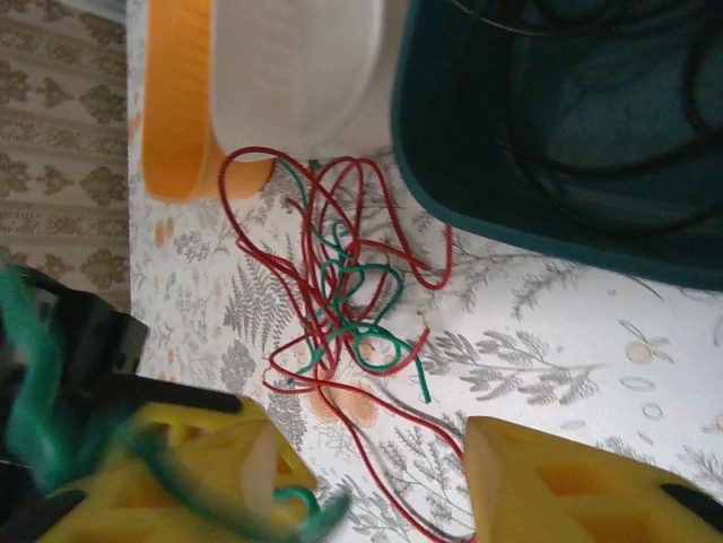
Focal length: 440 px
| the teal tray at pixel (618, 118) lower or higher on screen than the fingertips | higher |
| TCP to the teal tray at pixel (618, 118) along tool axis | 5 in |
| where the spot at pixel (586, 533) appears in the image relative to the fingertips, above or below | below |
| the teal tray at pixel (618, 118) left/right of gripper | right |
